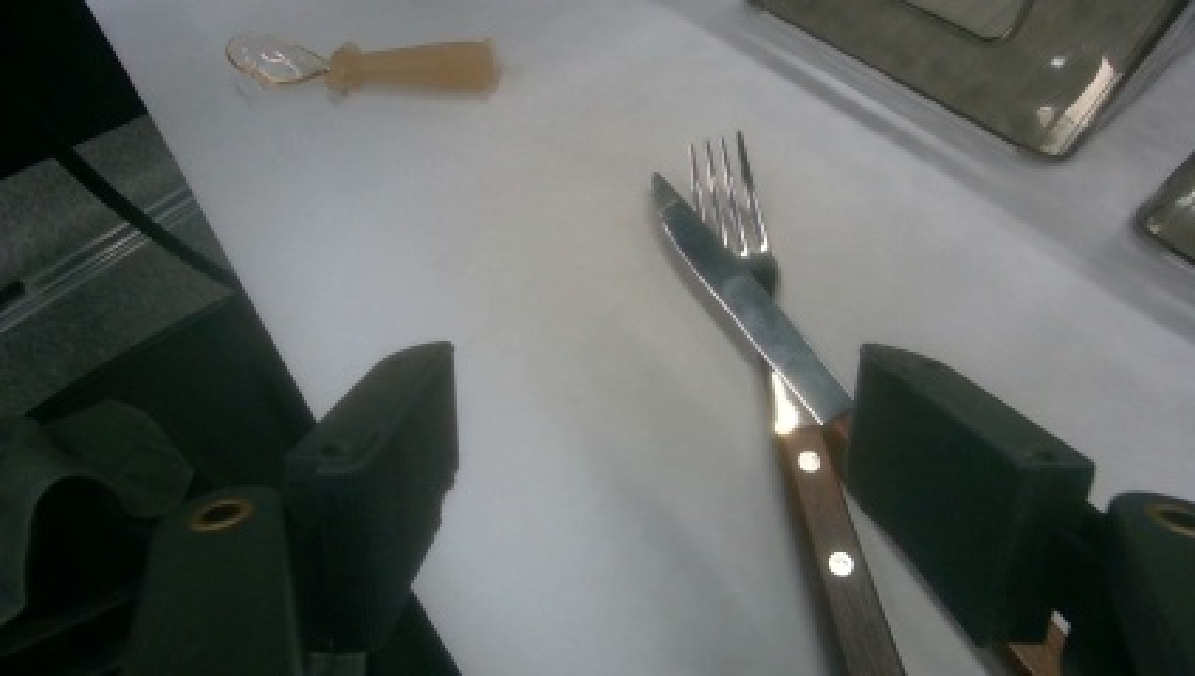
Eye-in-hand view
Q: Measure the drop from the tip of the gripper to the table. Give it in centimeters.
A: ~7.5 centimetres
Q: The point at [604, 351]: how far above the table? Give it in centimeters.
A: ~0.0 centimetres
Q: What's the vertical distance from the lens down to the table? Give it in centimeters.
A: ~17.7 centimetres
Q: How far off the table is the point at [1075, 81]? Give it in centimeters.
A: ~3.3 centimetres
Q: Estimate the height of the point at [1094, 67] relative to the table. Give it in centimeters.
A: ~3.8 centimetres
